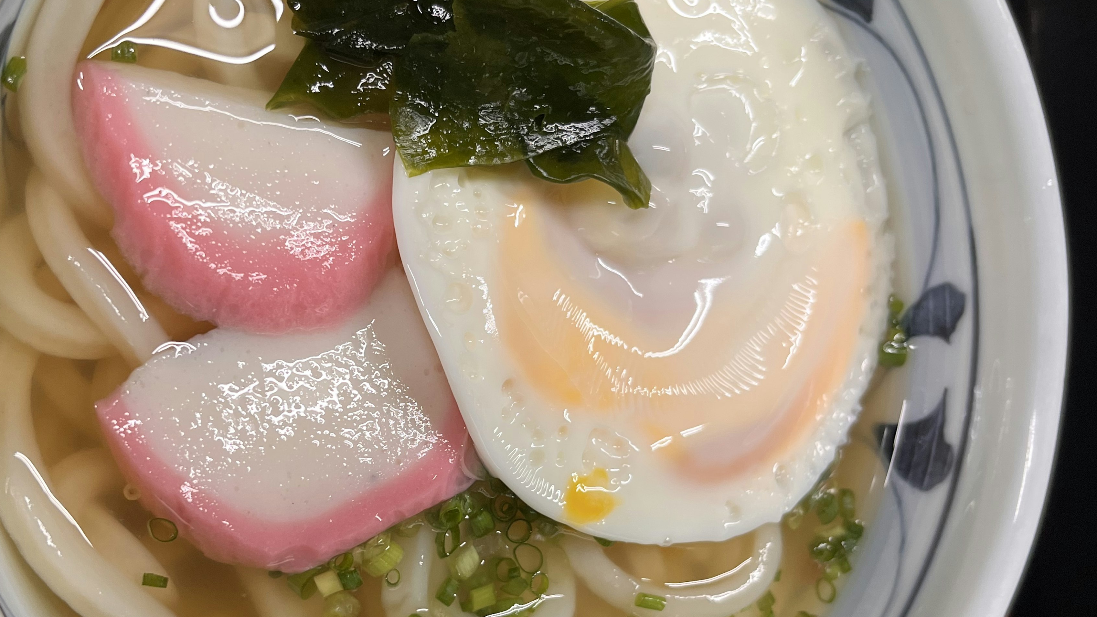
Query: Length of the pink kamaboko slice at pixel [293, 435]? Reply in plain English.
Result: The longest visible dimension of the pink kamaboko slice at pixel [293, 435] is 5.1 centimeters.
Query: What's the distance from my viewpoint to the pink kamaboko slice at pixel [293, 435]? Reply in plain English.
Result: Measured from the camera, the pink kamaboko slice at pixel [293, 435] is 25.4 centimeters away.
